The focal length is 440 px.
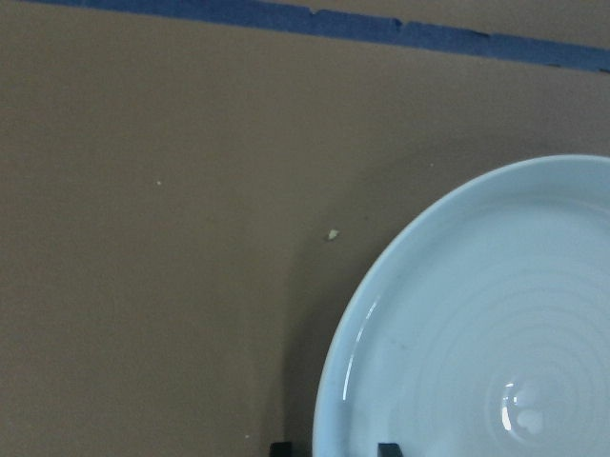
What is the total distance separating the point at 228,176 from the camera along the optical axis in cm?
15.1

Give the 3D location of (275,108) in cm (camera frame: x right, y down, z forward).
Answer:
(-1.0, -4.3, 15.3)

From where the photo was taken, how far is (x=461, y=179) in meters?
0.166

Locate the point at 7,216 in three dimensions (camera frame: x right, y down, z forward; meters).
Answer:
(-0.094, -0.005, 0.139)

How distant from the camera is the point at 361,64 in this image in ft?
0.520

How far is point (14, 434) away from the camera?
5.55 inches

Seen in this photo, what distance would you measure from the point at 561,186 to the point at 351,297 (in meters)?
0.087

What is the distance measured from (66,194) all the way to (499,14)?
168mm

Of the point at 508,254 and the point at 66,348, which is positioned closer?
the point at 66,348

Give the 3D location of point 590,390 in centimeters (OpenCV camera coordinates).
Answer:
(11.1, 6.2, 17.1)

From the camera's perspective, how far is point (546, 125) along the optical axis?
0.172 metres

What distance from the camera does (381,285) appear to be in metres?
0.154

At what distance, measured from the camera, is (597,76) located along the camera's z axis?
17.5cm

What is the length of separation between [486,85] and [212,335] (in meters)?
0.136

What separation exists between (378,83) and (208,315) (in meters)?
0.102

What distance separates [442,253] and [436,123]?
48mm

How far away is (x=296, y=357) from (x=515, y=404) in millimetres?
85

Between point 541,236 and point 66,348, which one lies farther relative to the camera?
point 541,236

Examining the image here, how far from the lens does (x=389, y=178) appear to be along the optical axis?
0.528 feet

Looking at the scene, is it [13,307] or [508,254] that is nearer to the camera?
[13,307]

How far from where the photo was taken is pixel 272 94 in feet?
0.502
